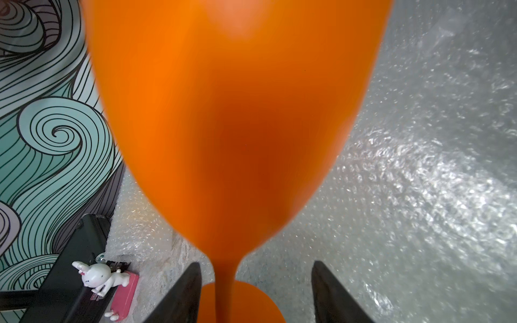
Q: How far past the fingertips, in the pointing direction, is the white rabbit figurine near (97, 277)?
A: ~0.13 meters.
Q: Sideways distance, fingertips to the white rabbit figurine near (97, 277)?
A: Left: 0.27 meters.
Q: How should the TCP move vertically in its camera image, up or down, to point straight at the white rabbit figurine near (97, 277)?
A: Down.
